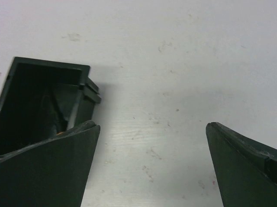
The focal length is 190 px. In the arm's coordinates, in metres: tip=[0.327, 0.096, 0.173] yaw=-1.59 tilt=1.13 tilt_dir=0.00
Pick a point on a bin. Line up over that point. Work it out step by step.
Bin: pixel (51, 65)
Going straight down, the gripper lands at: (157, 140)
Gap right in the picture ~ -0.152 m
Gap up in the picture ~ 0.101 m
Picture right, in the arm's axes = (cos(yaw), sin(yaw)) = (cos(-1.59), sin(-1.59)) = (-0.019, -1.000)
Picture up, in the arm's axes = (-sin(yaw), cos(yaw)) = (1.000, -0.019)
Move = gap right * picture right + gap up * picture up = -0.152 * (-0.019, -1.000) + 0.101 * (1.000, -0.019) = (0.104, 0.150) m
Target = tip + move = (0.327, 0.096) + (0.104, 0.150) = (0.431, 0.246) m
Length of the move = sqrt(0.104**2 + 0.150**2) = 0.183 m
Lined up before moving (within 0.02 m)? 0.183 >= 0.02, so no
